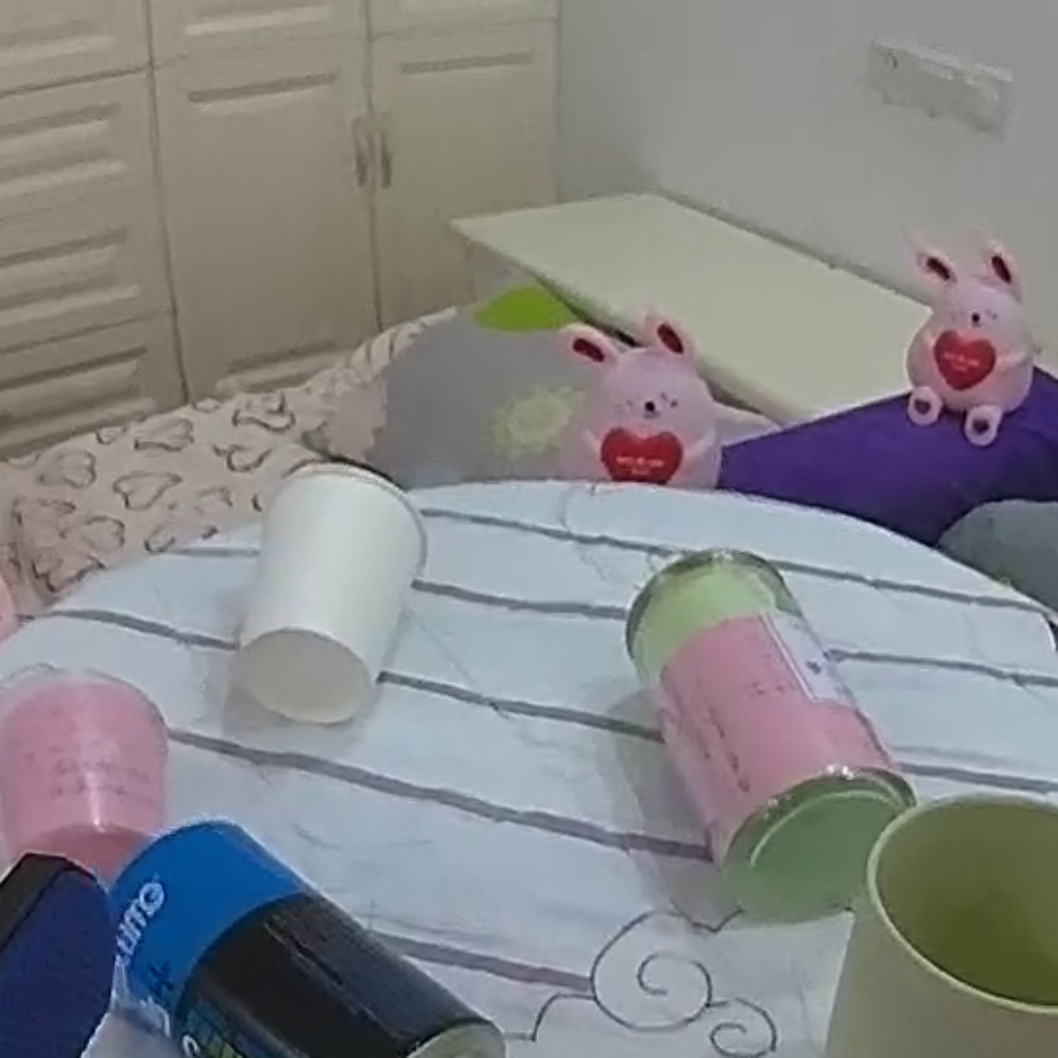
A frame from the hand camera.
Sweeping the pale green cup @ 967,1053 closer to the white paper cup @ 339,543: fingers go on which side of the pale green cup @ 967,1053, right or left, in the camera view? right
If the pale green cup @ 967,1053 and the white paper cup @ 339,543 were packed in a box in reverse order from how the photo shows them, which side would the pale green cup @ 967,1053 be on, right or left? left
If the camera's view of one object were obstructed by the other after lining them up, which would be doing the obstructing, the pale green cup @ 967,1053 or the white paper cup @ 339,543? the pale green cup
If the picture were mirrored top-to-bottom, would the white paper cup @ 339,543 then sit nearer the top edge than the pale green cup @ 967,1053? no
